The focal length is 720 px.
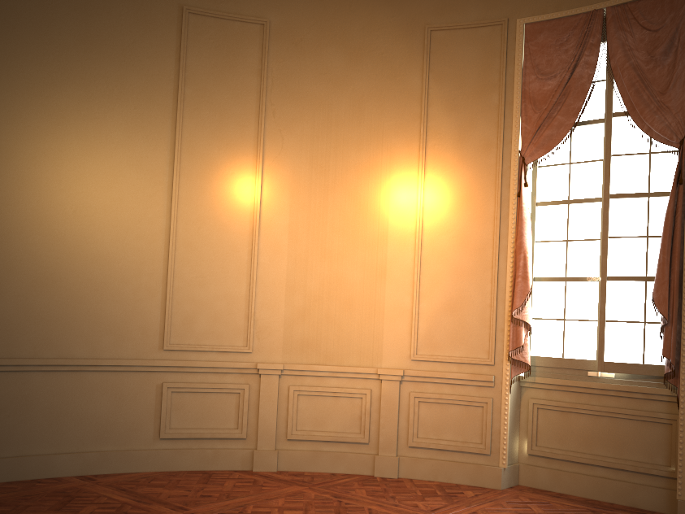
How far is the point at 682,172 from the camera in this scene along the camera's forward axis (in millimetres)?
4856

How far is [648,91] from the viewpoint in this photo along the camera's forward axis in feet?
16.8

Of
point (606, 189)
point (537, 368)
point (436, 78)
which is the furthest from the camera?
point (436, 78)

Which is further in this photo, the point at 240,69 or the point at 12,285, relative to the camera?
the point at 240,69

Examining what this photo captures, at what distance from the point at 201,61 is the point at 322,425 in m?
3.19

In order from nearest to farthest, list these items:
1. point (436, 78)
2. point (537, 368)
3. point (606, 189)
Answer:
point (606, 189)
point (537, 368)
point (436, 78)

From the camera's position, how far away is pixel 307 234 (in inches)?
242

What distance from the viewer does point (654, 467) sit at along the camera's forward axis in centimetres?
499

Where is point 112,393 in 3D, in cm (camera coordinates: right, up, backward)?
(-179, -107, -574)

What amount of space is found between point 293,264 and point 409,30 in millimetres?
2218

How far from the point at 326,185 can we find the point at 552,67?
2067 mm

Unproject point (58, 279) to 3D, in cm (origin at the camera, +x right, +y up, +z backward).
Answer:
(-213, -17, -561)

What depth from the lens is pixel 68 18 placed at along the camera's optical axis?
5.76 metres

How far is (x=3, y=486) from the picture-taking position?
5.16 m

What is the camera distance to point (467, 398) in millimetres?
5693

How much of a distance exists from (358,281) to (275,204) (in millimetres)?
960

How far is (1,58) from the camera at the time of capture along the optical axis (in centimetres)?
547

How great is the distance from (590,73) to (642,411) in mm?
2571

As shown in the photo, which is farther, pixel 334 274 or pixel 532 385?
pixel 334 274

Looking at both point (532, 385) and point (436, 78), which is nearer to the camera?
point (532, 385)

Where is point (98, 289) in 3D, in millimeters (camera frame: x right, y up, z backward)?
(-1887, -254, -5748)

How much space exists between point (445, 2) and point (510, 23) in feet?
2.01

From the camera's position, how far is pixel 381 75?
6216mm
